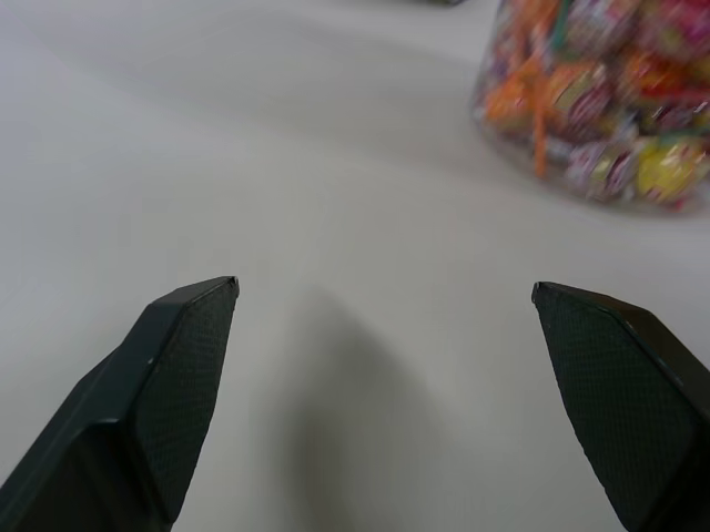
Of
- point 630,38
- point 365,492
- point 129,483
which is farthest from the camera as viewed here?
point 630,38

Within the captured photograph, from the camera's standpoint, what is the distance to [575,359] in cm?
8.6

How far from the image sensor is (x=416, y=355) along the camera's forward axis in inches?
5.20

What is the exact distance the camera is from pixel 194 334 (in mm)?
76

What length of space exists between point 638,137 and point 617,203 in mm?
35

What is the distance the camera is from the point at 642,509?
6.5 centimetres

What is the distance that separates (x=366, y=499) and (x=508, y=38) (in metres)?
0.202

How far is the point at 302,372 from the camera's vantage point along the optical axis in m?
0.123

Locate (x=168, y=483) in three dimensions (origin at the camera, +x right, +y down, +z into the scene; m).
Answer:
(-0.028, 0.033, 0.065)

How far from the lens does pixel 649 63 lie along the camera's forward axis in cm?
16.1

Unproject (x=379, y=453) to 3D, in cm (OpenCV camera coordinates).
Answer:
(0.6, 4.8, 11.2)

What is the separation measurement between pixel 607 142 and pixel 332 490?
177 millimetres

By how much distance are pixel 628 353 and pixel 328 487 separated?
0.236 feet

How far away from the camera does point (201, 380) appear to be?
78mm

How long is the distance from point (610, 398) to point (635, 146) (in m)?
0.150

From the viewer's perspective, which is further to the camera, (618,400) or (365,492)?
(365,492)

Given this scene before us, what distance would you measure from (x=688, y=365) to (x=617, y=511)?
2.7 centimetres

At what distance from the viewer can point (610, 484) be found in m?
0.072

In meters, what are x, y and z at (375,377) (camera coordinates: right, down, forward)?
(0.006, 0.031, 0.126)

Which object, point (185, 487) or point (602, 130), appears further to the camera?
point (602, 130)

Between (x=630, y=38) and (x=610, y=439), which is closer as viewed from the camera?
(x=610, y=439)

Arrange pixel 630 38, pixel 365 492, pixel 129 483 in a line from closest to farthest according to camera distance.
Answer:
pixel 129 483, pixel 365 492, pixel 630 38

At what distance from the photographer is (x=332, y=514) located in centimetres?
9.9
